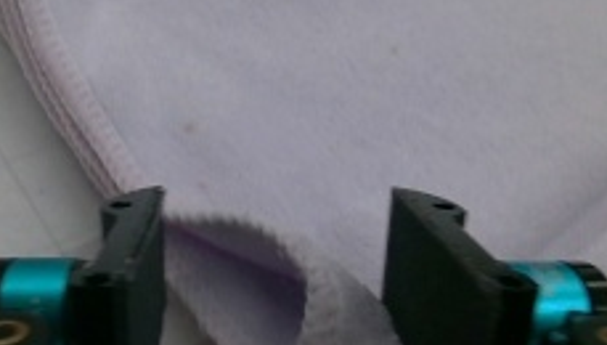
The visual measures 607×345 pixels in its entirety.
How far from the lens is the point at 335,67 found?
17.9 centimetres

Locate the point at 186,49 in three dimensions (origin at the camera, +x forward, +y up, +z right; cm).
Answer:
(16.0, 3.4, -3.3)

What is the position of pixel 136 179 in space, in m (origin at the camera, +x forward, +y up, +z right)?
(0.105, -0.001, -0.031)

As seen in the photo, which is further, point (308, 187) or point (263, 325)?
point (308, 187)

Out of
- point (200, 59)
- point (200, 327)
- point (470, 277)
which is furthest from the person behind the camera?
point (200, 59)

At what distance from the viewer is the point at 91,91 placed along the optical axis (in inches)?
4.57

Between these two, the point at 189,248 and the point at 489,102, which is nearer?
the point at 189,248

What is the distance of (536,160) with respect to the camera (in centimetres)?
18.7

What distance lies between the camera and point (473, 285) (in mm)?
76

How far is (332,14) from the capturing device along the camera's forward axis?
0.627ft

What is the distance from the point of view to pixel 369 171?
156mm

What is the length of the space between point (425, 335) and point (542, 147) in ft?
0.397

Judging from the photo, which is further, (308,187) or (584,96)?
(584,96)

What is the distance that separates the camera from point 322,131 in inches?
6.34

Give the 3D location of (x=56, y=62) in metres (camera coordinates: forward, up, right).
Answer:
(0.112, 0.022, -0.050)

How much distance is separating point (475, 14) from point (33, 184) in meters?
0.170

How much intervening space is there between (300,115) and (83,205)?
67 millimetres

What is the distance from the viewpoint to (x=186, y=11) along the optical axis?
0.545 feet

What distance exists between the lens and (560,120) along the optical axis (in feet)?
0.666

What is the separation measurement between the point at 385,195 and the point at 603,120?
102mm

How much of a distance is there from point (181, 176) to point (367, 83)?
76 millimetres

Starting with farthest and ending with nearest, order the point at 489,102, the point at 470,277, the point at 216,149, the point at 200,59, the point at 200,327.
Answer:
the point at 489,102
the point at 200,59
the point at 216,149
the point at 200,327
the point at 470,277

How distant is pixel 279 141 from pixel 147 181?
0.046m
